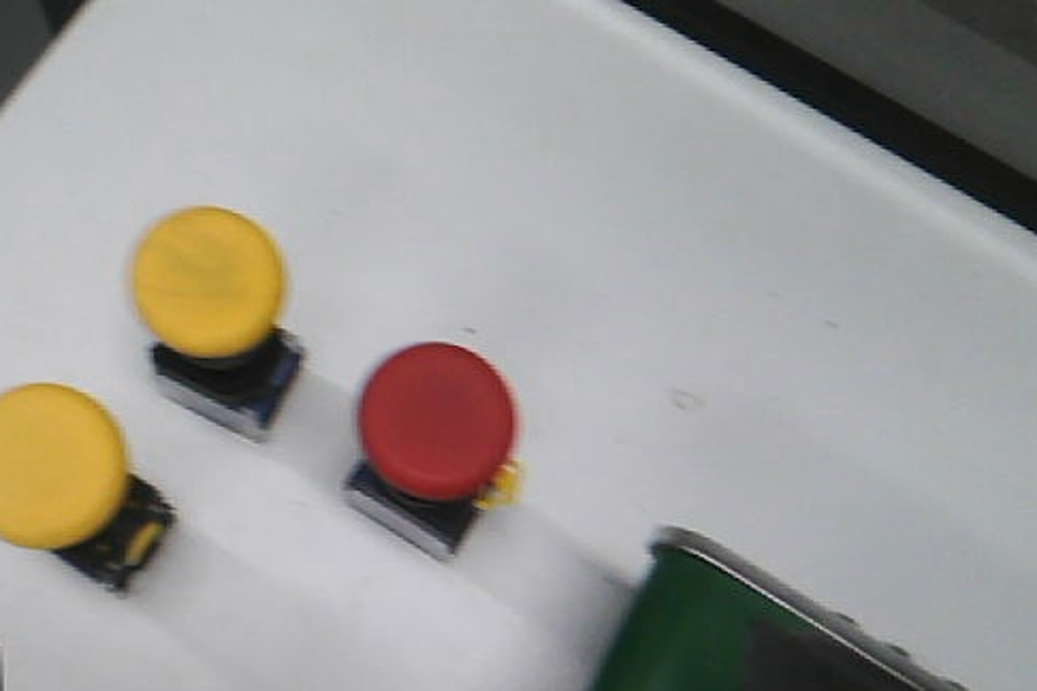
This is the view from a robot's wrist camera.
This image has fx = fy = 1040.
Input: To crop away whatever lies beyond the red button @ [438, 414], on the side opposite the yellow button @ [43, 453], which edge of the image would you trim, right or left?
Output: Right
Input: Which direction, right or left, would the red button @ [438, 414] need to go to end up on the other side of the yellow button @ [43, 453] as seen by the camera?
Output: Left
